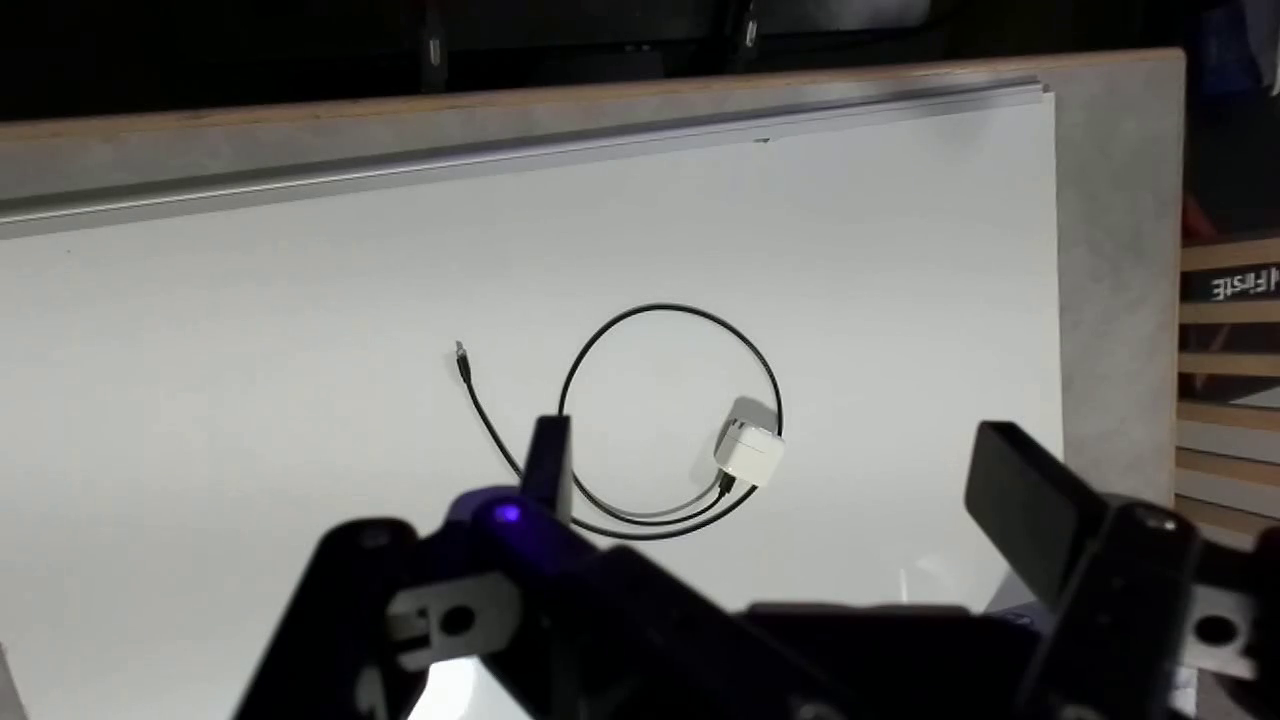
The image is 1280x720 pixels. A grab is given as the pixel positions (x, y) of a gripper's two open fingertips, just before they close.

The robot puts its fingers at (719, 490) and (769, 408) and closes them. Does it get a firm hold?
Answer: Yes

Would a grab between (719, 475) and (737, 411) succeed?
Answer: Yes

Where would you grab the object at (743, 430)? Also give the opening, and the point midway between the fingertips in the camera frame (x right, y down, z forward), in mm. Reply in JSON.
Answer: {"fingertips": [[729, 490], [759, 406]], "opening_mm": 76, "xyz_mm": [87, 73, 624]}

